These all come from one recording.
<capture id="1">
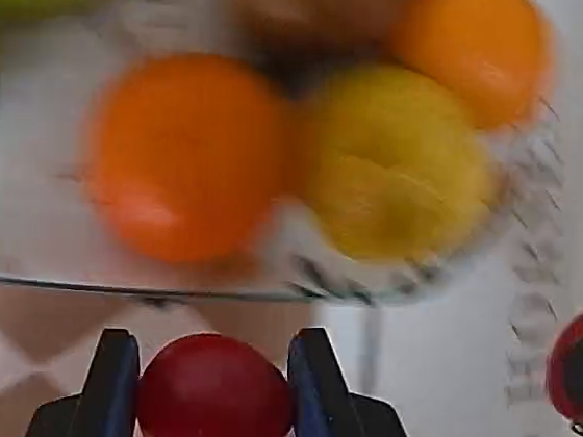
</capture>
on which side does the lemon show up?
Right
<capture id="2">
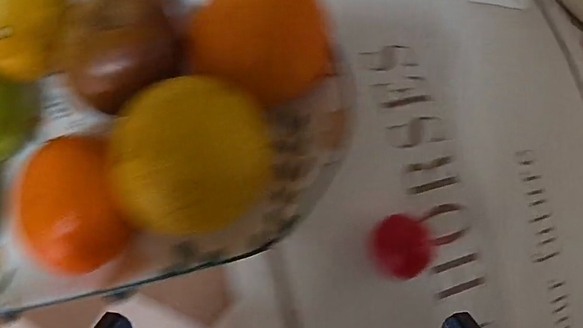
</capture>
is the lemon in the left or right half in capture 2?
Left
